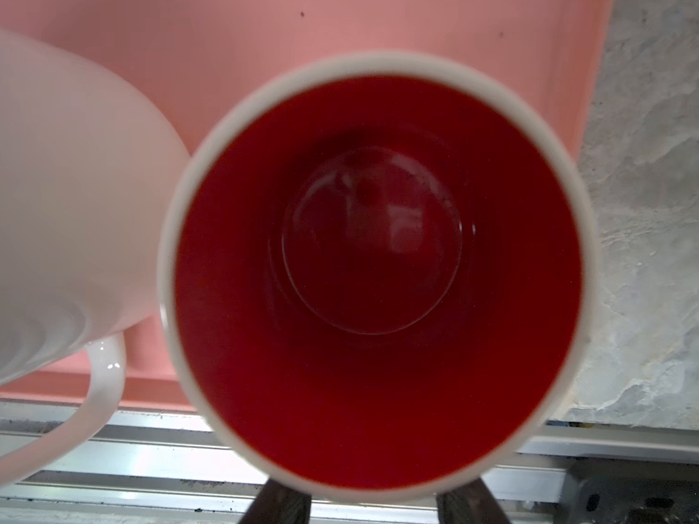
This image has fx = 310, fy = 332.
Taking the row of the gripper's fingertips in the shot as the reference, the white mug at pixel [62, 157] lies above it.
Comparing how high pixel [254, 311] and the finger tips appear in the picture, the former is higher.
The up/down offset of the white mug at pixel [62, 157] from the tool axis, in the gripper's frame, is 77mm up.
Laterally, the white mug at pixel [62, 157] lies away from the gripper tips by 71mm to the left.
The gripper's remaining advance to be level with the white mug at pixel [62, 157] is 17mm.
